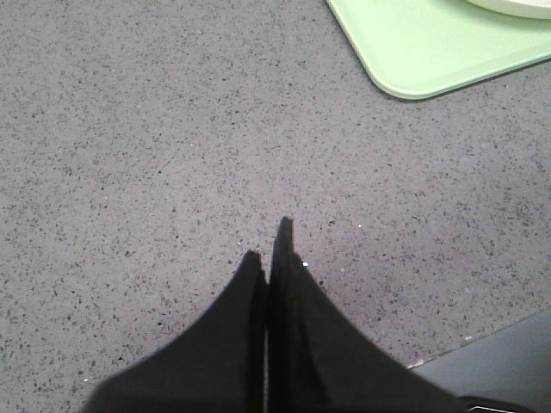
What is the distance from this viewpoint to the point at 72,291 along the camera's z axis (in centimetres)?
26.8

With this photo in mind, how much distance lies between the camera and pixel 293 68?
0.34 m

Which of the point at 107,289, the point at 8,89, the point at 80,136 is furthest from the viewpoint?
the point at 8,89

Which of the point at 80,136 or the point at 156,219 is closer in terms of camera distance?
the point at 156,219

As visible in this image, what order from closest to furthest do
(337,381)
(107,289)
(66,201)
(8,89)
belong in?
(337,381) < (107,289) < (66,201) < (8,89)

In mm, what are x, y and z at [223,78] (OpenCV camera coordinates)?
(-43, -88, 340)

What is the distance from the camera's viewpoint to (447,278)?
0.858 ft

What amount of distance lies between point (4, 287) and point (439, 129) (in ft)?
1.03

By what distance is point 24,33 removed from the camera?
371 mm

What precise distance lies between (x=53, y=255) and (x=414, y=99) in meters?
0.28

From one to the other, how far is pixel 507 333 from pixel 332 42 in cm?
24.6

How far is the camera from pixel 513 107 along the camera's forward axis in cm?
31.6

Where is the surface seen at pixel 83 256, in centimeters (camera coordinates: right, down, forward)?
(-12.6, 4.5, 27.8)

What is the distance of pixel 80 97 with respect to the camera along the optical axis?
337 millimetres

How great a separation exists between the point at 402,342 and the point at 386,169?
0.12 metres

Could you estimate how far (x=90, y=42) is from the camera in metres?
0.36

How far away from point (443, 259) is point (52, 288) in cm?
24.8

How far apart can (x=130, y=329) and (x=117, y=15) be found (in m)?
0.27

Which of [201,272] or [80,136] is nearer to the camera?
[201,272]

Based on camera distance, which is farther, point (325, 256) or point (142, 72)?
point (142, 72)

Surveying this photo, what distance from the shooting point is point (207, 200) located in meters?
0.29

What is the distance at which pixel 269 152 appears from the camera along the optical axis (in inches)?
12.11

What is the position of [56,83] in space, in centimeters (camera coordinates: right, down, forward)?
(-17.8, -8.4, 34.4)
